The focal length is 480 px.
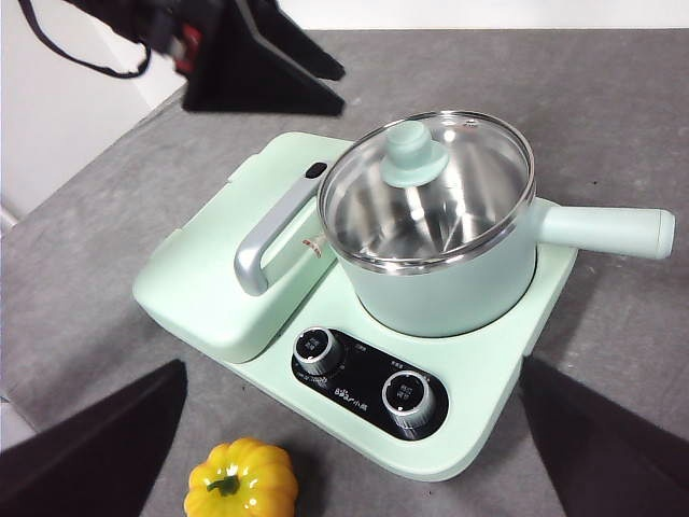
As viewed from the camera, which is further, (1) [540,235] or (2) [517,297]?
(2) [517,297]

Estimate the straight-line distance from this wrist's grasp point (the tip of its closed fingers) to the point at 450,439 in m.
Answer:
0.224

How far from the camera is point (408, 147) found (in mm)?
319

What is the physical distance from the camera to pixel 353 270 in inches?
13.73

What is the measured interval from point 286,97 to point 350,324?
191 millimetres

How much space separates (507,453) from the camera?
0.352 metres

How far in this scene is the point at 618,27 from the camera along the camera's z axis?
64.4 centimetres

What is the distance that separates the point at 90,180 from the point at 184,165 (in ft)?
0.616

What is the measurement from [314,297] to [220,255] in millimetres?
100

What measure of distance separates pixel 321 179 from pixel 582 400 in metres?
0.345

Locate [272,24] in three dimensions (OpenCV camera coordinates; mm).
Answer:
(-55, -161, 337)

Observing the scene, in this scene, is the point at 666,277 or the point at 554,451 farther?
the point at 666,277

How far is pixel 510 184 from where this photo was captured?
0.338 meters

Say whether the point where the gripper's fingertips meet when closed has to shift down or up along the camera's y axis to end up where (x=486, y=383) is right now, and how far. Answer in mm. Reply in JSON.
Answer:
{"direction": "down", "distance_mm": 58}

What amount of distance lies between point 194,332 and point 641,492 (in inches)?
14.86

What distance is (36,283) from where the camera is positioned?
0.672 m

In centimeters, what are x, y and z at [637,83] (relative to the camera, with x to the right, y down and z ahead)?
(32.8, -20.0, 56.2)

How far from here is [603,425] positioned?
0.086 m

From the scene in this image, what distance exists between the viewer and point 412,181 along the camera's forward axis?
1.077 ft

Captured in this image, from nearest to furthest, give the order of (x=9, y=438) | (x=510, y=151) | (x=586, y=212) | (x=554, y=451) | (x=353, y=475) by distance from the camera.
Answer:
(x=554, y=451) < (x=586, y=212) < (x=510, y=151) < (x=353, y=475) < (x=9, y=438)

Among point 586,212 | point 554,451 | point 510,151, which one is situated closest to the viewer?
point 554,451

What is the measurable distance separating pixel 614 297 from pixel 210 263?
35.3 centimetres

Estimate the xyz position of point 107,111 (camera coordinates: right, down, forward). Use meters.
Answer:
(-0.731, -0.433, 1.451)

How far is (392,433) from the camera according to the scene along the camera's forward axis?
329 mm

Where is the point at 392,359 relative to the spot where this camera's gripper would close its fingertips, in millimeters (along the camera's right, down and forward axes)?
(29, 47, 242)

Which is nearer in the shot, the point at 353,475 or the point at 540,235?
the point at 540,235

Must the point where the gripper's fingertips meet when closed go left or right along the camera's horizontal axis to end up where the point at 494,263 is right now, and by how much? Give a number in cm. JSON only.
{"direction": "right", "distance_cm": 9.2}
